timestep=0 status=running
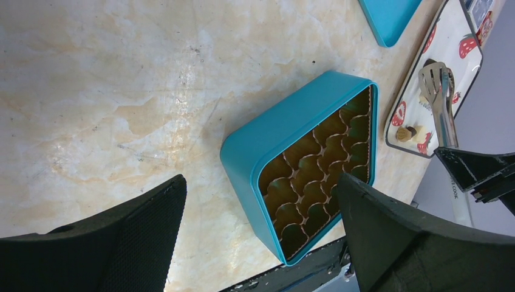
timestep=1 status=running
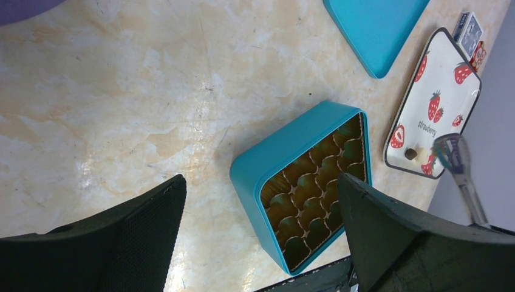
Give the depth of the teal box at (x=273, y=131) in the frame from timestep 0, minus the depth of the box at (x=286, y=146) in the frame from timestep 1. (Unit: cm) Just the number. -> -5
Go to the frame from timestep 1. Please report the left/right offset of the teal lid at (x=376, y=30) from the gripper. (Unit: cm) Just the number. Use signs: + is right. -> 17
